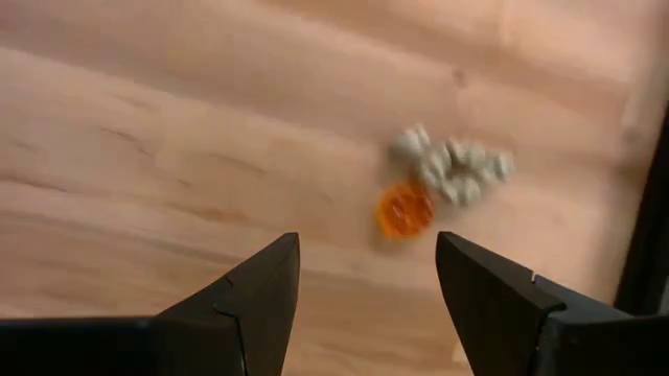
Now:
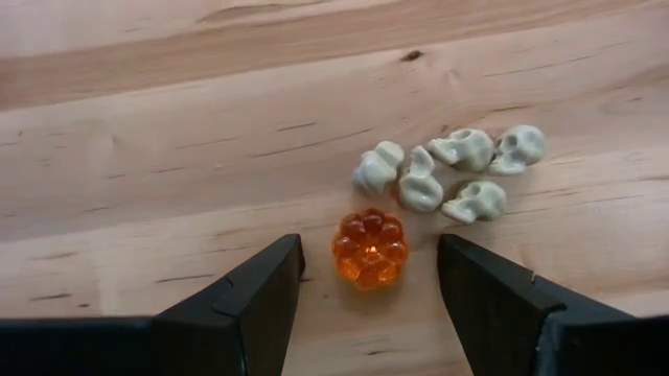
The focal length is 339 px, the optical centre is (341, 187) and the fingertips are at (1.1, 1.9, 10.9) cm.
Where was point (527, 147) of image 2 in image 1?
[503, 168]
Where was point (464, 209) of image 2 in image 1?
[453, 192]
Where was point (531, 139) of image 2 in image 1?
[506, 164]
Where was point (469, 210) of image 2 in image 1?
[456, 194]
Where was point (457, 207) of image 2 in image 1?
[451, 189]
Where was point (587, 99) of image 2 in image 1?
[548, 153]
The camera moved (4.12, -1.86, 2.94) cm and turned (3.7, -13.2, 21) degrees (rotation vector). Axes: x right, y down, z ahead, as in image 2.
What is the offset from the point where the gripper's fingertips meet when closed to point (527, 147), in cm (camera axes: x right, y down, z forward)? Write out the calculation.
Same point in image 1: (503, 168)
Lens distortion: small
With the camera's turn undone = (503, 168) rotated by (-3.7, 13.2, -21) degrees = (592, 108)
Shift in x = 592 - 527 = 65 px
Pixels from centre = 592 - 341 = 251 px
Depth = (focal length * move right - pixels from centre * move ahead) / shift = (339 * 4.12 - 251 * 2.94) / 65 = (1396.68 - 737.94) / 65 = 658.74 / 65 = 10.1 cm
Right of the camera = (x - centre x) * depth / focal length = (527 - 341) * 10.1 / 339 = 5.5 cm
Down from the camera = (y - centre y) * depth / focal length = (147 - 187) * 10.1 / 339 = -1.2 cm
Offset = (right, down, depth) - fingertips = (5.5, -1.2, 10.1) - (1.1, 1.9, 10.9) = (4.4, -3.1, -0.8) cm
Between the fingers? no
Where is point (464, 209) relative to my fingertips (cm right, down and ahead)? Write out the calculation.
Same point in image 1: (453, 192)
Lens distortion: small
With the camera's turn undone = (453, 192) rotated by (-3.7, 13.2, -21) degrees = (544, 155)
Shift in x = 544 - 464 = 80 px
Pixels from centre = 544 - 341 = 203 px
Depth = (focal length * move right - pixels from centre * move ahead) / shift = (339 * 4.12 - 203 * 2.94) / 80 = (1396.68 - 596.82) / 80 = 799.86 / 80 = 10.0 cm
Right of the camera = (x - centre x) * depth / focal length = (464 - 341) * 10.0 / 339 = 3.6 cm
Down from the camera = (y - centre y) * depth / focal length = (209 - 187) * 10.0 / 339 = 0.6 cm
Offset = (right, down, depth) - fingertips = (3.6, 0.6, 10.0) - (1.1, 1.9, 10.9) = (2.5, -1.3, -0.9) cm
Between the fingers? maybe
